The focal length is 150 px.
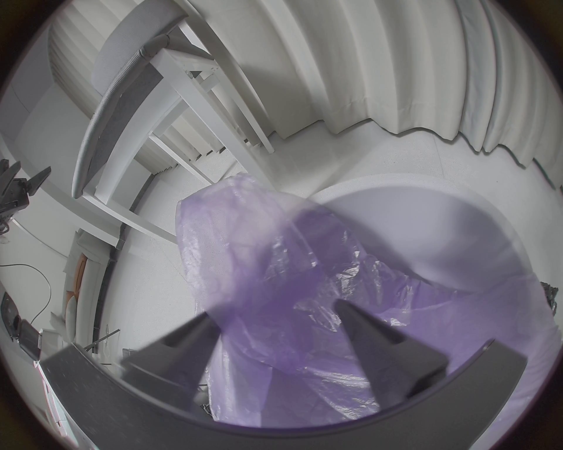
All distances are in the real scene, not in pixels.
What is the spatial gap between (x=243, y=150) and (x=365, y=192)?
20.6 cm

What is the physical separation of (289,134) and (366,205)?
60.9 cm

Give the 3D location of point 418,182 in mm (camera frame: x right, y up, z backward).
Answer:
(90, 28, -76)

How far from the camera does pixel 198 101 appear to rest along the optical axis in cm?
15.3

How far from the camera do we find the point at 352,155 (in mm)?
420

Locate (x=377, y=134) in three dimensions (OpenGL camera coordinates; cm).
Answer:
(32.5, 30.6, -40.9)

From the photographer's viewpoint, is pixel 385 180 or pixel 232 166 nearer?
pixel 385 180

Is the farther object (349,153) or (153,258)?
(153,258)

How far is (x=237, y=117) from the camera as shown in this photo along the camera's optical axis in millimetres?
531

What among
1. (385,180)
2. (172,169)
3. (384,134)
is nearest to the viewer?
(385,180)

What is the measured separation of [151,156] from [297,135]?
1.977m

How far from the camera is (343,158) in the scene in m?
0.431

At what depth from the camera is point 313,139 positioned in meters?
0.537

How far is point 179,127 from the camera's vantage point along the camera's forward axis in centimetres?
80.8

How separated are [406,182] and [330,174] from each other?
0.373 meters

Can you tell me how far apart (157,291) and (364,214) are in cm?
88.2

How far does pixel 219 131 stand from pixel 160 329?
0.773 meters

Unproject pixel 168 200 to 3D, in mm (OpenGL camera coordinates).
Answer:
(-917, 204, -1045)

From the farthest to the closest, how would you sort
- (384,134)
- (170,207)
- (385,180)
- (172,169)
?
(172,169) → (170,207) → (384,134) → (385,180)

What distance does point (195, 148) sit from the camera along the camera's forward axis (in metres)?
1.041

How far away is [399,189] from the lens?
8.4 centimetres

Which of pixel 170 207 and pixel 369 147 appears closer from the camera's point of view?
pixel 369 147

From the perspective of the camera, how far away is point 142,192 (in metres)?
2.027
